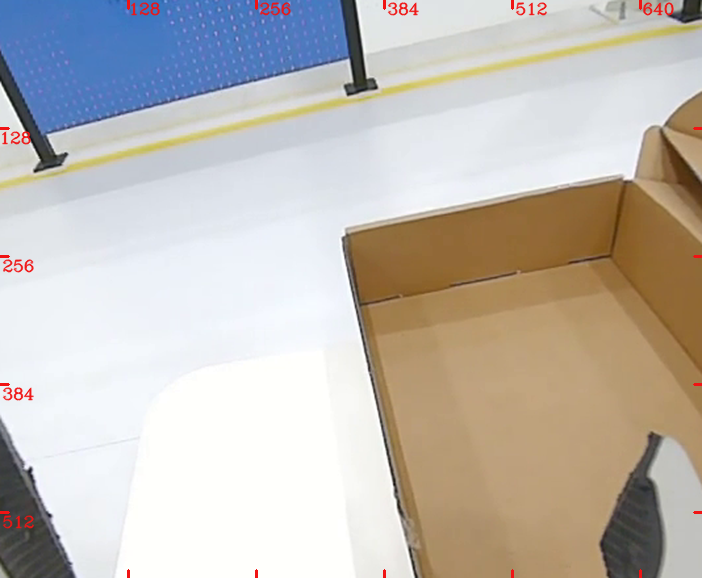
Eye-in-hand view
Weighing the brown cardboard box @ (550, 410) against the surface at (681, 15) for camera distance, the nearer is the brown cardboard box @ (550, 410).
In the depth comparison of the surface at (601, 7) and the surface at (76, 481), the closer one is the surface at (76, 481).
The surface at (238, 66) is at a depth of 10 ft.
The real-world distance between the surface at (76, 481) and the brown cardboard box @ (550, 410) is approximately 4 ft.
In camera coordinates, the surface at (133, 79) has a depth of 10 ft.
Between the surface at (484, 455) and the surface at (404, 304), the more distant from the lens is the surface at (404, 304).
